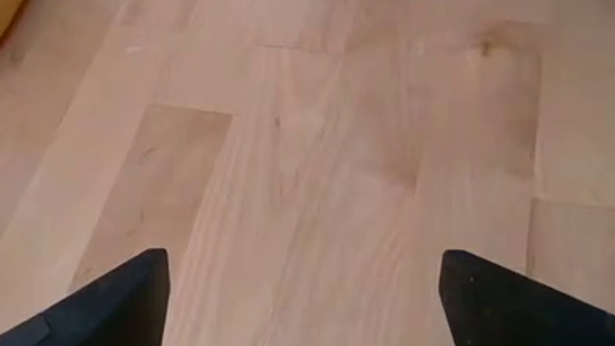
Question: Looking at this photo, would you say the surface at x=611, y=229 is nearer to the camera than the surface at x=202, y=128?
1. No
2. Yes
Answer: 2

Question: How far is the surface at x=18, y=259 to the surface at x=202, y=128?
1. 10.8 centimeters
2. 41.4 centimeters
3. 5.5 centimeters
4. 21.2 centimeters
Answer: 1

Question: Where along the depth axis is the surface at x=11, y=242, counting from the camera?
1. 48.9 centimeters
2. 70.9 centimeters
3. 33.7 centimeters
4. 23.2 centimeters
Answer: 4

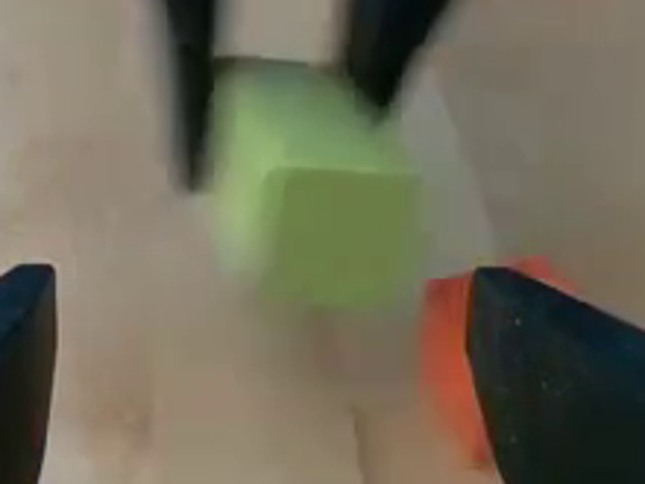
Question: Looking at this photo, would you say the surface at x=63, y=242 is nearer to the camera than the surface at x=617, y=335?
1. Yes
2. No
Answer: 2

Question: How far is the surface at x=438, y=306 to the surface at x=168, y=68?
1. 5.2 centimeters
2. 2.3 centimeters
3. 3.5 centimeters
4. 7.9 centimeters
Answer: 4

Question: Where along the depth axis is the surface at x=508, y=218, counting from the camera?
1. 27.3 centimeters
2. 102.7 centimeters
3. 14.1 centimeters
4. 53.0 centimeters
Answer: 1

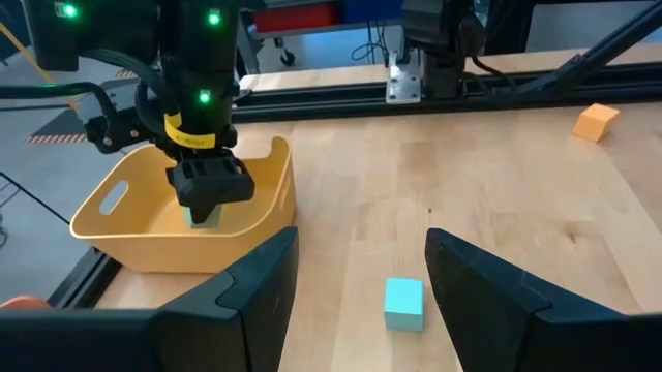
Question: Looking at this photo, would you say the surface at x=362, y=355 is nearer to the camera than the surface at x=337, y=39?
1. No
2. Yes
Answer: 2

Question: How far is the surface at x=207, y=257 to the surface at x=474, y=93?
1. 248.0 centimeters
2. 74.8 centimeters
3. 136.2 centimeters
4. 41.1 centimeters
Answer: 4

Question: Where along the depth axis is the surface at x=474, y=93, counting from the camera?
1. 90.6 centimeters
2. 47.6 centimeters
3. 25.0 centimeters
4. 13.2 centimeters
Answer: 2

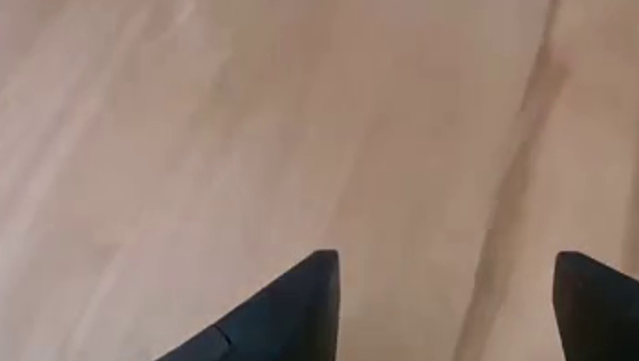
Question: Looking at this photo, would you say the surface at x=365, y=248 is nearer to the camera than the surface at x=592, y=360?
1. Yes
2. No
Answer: 2

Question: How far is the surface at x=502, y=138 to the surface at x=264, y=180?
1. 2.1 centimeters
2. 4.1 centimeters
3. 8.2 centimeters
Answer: 3

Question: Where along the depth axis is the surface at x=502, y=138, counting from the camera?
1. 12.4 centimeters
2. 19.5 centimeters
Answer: 2

